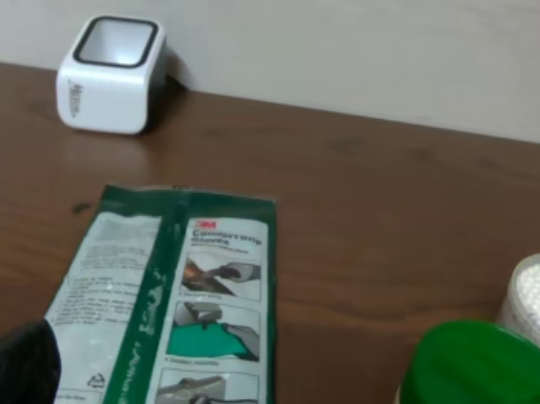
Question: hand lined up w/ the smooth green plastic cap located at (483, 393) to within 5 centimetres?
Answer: no

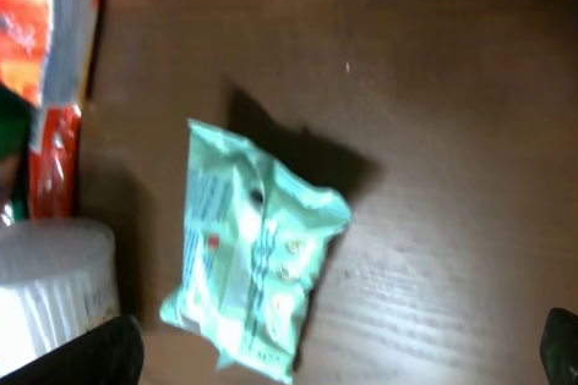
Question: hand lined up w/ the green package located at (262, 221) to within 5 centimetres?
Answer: yes

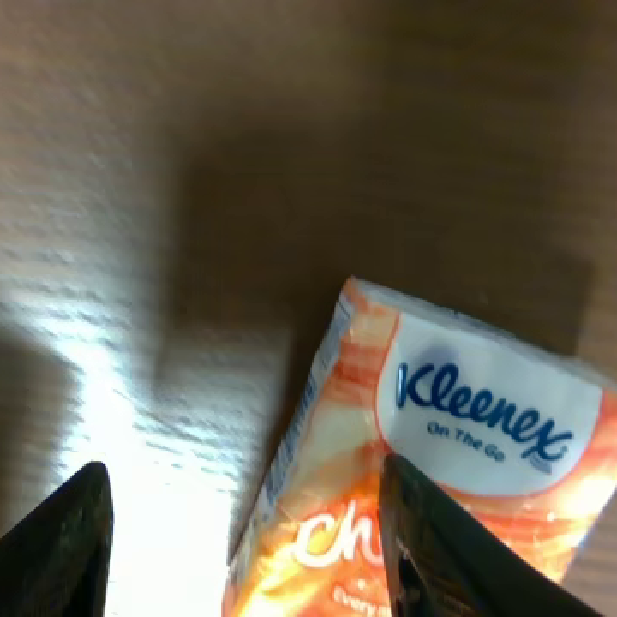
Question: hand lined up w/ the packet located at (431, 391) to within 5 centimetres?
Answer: yes

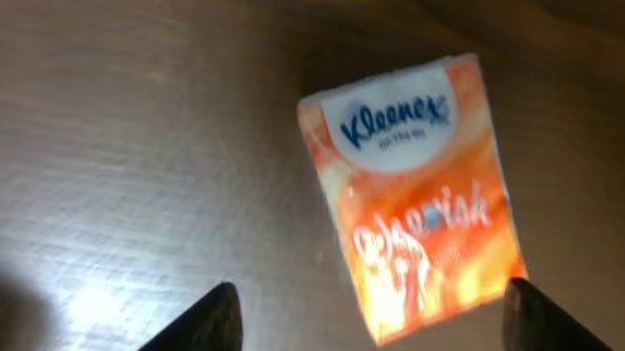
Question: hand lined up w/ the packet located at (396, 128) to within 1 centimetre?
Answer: no

